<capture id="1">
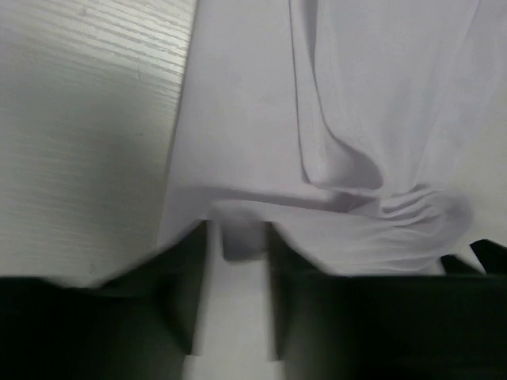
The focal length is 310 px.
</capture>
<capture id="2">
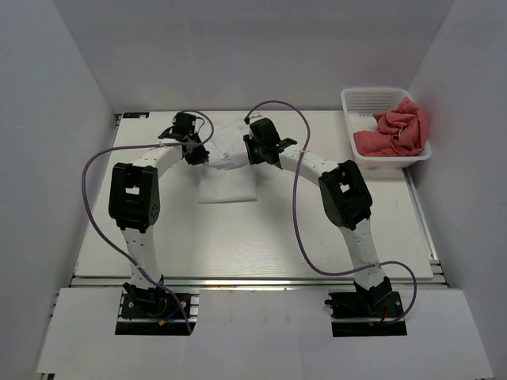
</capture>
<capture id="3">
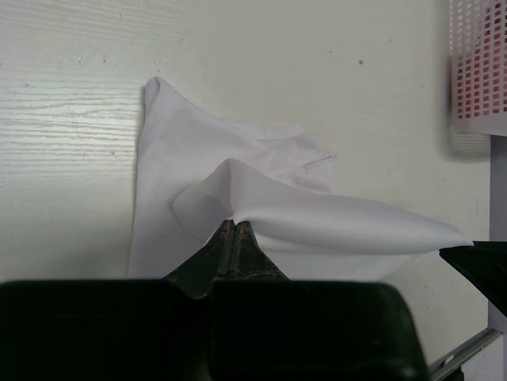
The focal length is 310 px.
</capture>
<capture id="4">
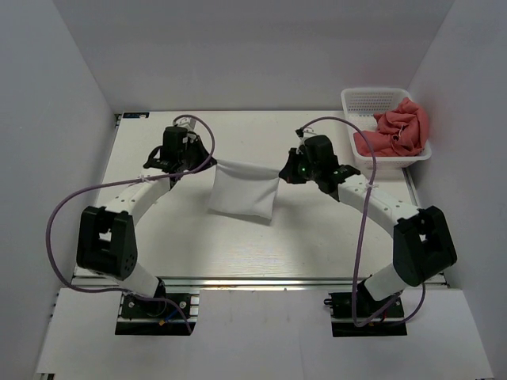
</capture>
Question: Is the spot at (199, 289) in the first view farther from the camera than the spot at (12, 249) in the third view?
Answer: No.

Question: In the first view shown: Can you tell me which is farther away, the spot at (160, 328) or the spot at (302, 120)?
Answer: spot at (302, 120)

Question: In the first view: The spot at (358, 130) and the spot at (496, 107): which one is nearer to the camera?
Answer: spot at (358, 130)

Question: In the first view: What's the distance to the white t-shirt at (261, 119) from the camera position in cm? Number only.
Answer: 18.3

